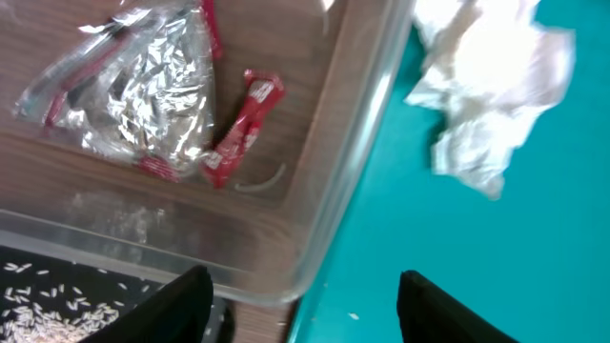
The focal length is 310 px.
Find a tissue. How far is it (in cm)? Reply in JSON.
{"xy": [498, 62], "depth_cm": 17.0}
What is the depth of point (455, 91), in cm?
17.8
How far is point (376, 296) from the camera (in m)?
0.24
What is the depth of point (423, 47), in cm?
20.9
